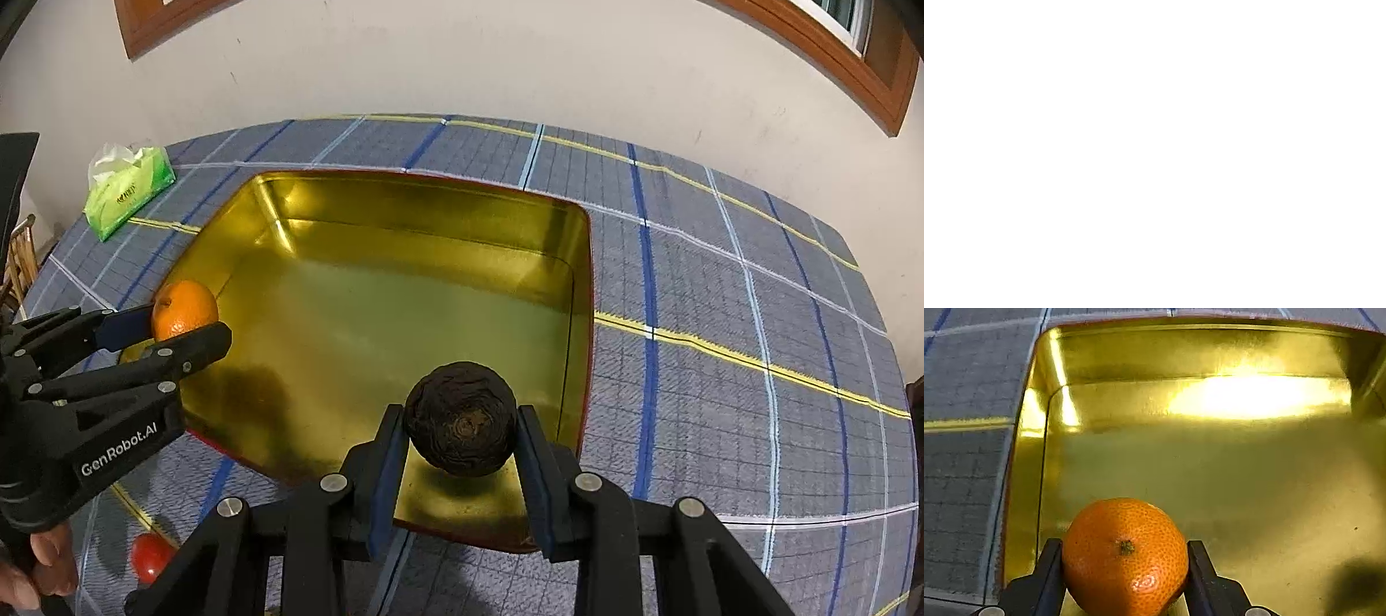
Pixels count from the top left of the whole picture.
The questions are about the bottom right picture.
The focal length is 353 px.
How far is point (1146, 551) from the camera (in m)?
0.10
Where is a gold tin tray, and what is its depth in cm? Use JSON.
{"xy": [1030, 414], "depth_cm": 16.3}
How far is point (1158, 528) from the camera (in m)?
0.10
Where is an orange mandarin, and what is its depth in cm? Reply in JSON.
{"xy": [1124, 562], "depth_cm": 9.6}
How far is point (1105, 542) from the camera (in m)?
0.10
